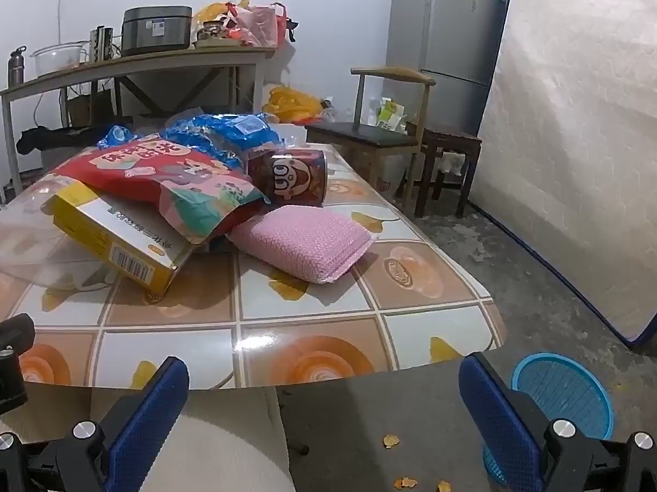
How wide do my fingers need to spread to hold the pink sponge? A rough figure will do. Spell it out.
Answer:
Nine centimetres
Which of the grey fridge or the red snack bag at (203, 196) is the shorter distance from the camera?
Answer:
The red snack bag
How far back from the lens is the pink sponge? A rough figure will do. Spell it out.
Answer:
Twenty-six centimetres
